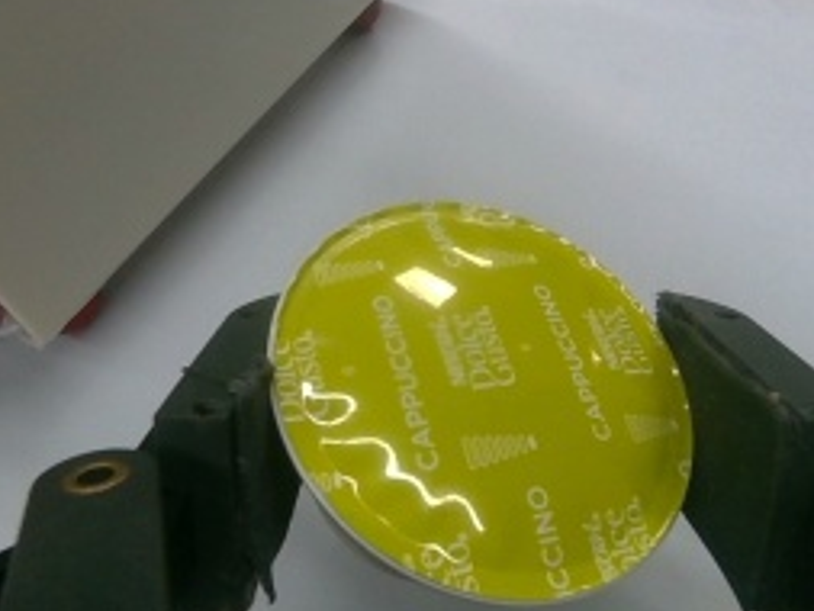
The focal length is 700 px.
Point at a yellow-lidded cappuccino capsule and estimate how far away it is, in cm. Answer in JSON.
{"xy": [477, 387], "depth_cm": 8.7}
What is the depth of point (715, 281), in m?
0.169
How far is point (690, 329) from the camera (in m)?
0.090
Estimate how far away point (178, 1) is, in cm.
13.4
